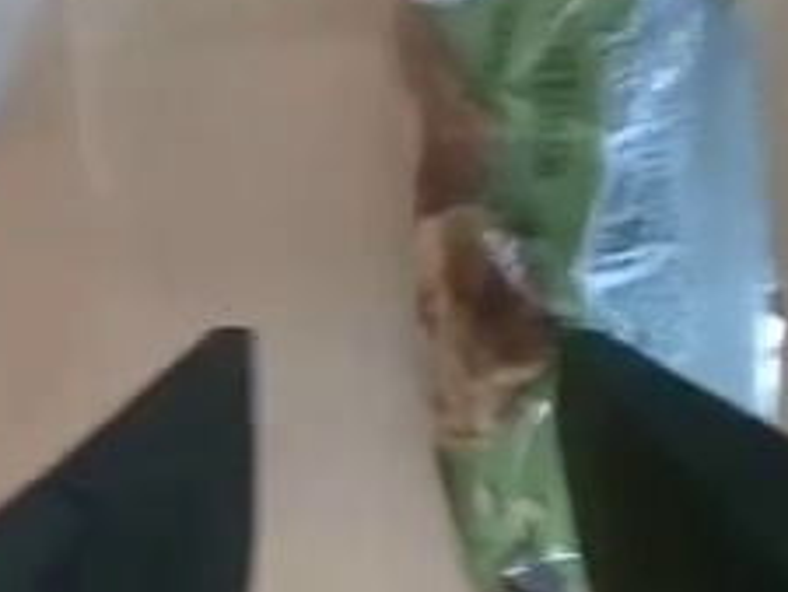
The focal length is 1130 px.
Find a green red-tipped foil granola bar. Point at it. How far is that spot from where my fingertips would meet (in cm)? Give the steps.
Where the fingertips would meet: at (397, 399), depth ≈ 10.9 cm
Green red-tipped foil granola bar: at (562, 285), depth ≈ 11.5 cm
Forward = object depth − fingertip depth = 11.5 − 10.9 = 0.6 cm
Right of the fingertips ≈ 1.7 cm
Down from the fingertips ≈ -1.0 cm
Total distance = √(forward² + right² + down²) = √(0.6² + 1.7² + (-1.0)²) = 2.1 cm
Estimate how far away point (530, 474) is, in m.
0.122
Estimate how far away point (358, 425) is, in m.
0.138
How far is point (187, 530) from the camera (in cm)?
7.9
